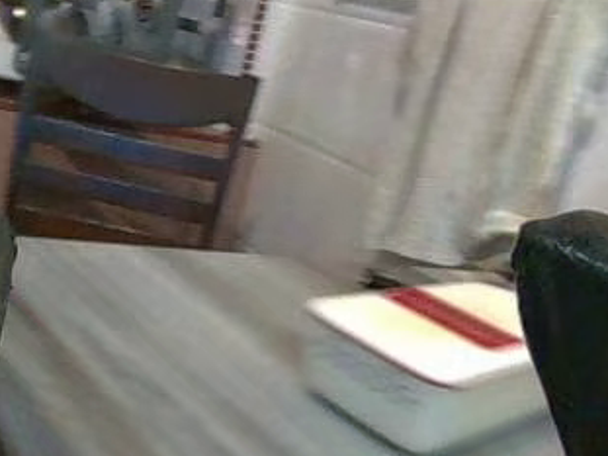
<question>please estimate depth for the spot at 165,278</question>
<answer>Roughly 60.4 cm</answer>
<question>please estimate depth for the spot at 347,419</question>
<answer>Roughly 45.4 cm</answer>
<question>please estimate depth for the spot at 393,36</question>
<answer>Roughly 120.1 cm</answer>
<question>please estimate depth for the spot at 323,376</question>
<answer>Roughly 46.3 cm</answer>
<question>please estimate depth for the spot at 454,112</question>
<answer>Roughly 100.2 cm</answer>
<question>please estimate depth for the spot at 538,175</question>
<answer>Roughly 93.5 cm</answer>
